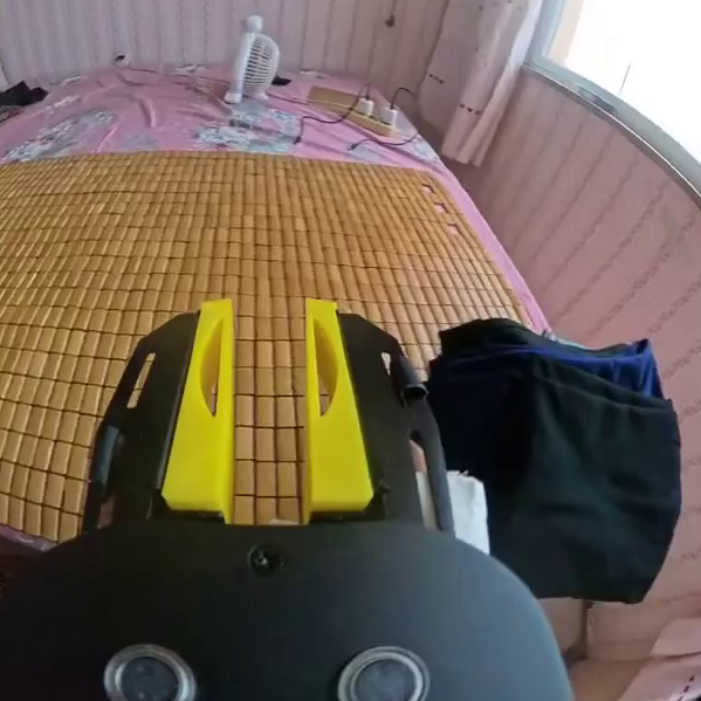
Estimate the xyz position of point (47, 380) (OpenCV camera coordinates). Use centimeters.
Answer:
(-35.0, 5.1, 27.7)

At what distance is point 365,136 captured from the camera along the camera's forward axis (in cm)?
87.0

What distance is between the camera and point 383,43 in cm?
115.9

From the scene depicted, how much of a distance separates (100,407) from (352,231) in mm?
502

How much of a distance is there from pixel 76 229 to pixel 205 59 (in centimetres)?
133.5

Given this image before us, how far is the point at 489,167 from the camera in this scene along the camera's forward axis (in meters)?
1.29

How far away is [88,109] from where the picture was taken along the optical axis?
0.64 m

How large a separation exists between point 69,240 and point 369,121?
92.4 centimetres

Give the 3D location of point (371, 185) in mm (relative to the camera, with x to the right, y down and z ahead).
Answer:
(62, -374, 700)

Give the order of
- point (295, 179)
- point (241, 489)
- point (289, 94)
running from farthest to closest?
point (289, 94) → point (295, 179) → point (241, 489)

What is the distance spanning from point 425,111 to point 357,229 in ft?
4.41

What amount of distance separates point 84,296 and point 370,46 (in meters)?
1.69

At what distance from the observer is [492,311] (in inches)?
22.43

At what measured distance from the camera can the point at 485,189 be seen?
1.34 meters

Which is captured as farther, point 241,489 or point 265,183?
point 265,183

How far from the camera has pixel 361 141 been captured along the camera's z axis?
0.84 m

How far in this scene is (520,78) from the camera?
1.01 meters

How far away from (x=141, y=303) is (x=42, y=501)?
0.909ft

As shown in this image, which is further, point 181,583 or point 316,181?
point 316,181

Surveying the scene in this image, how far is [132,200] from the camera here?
0.47 metres

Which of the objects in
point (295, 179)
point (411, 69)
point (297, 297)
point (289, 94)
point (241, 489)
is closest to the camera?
point (241, 489)

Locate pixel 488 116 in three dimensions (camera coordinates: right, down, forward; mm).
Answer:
(657, -953, 1147)

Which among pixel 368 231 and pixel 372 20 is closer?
pixel 368 231
